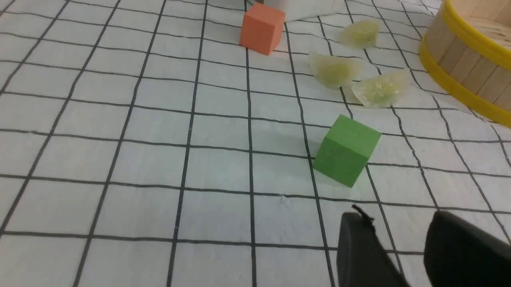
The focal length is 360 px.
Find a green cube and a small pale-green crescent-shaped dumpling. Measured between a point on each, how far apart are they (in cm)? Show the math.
Green cube: pixel (348, 144), depth ≈ 25.8 cm
Small pale-green crescent-shaped dumpling: pixel (336, 71), depth ≈ 36.3 cm
Gap in the image plane ≈ 7.6 cm
Depth gap = 36.3 − 25.8 = 10.5 cm
Distance = √(gap in the image plane² + depth gap²) = √(7.6² + 10.5²) = 13.0 cm
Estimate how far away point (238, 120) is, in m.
0.30
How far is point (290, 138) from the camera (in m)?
0.30
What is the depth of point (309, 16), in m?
0.46
